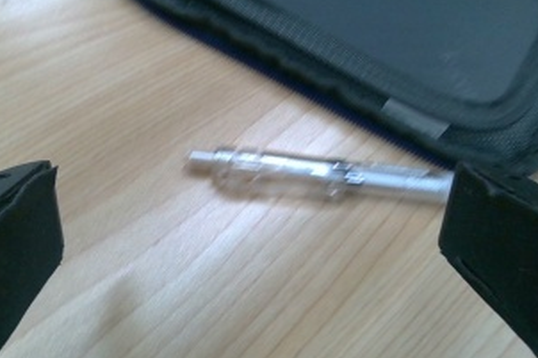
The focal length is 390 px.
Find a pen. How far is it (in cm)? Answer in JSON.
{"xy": [248, 171], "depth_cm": 14.4}
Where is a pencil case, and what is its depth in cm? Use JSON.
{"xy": [448, 54], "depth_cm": 16.2}
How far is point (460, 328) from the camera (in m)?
0.13
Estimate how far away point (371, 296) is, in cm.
13.3
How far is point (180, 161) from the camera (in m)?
0.15
